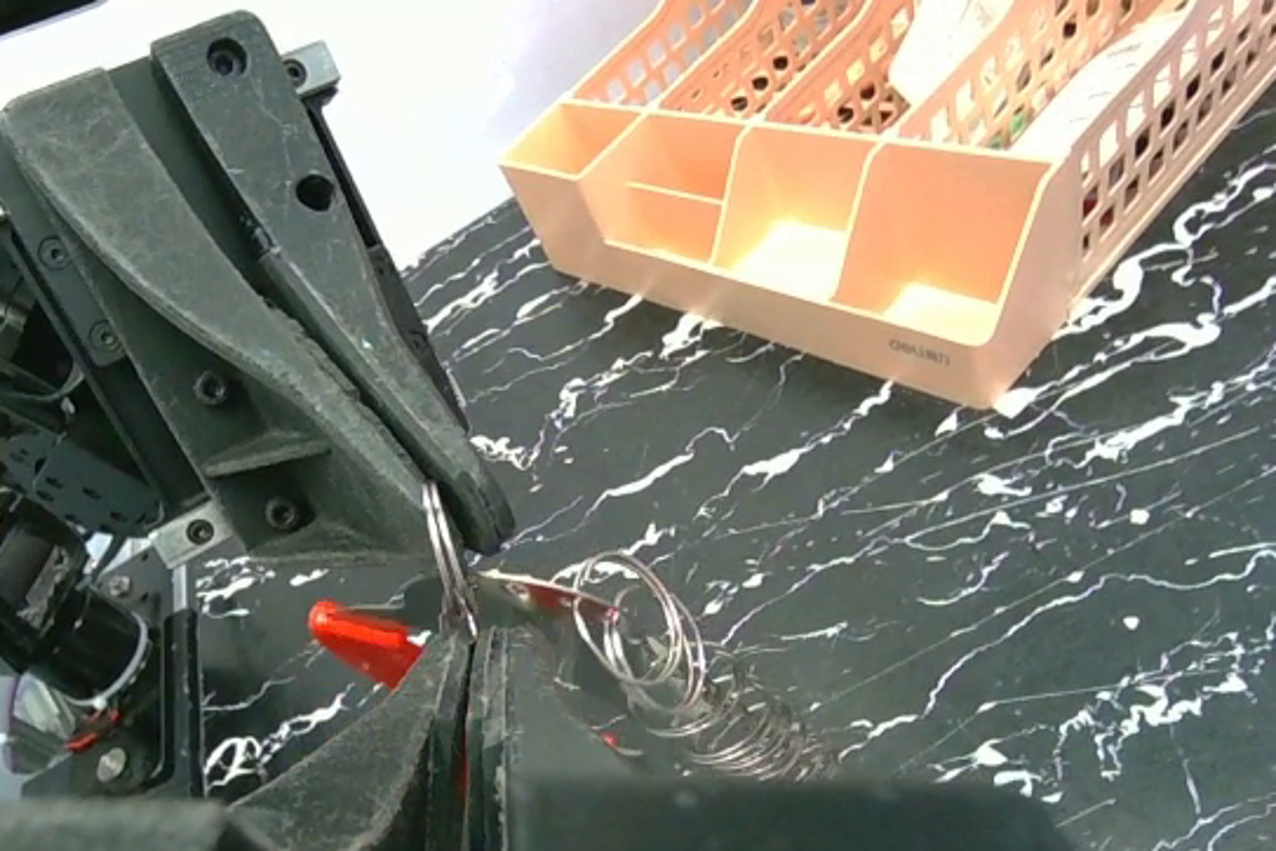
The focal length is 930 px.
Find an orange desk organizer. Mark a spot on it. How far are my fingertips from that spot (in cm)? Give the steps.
Where the fingertips would meet: at (475, 644), depth ≈ 14.9 cm
Orange desk organizer: at (736, 172), depth ≈ 48.2 cm
Ahead = object depth - fingertip depth = 48.2 - 14.9 = 33.3 cm
Right of the fingertips ≈ 11.9 cm
Down from the fingertips ≈ -20.9 cm
Straight-line distance = sqrt(ahead^2 + right^2 + down^2) = sqrt(33.3^2 + 11.9^2 + (-20.9)^2) = 41.1 cm
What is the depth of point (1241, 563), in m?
0.334
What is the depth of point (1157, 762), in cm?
30.9
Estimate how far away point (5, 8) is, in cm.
17.8
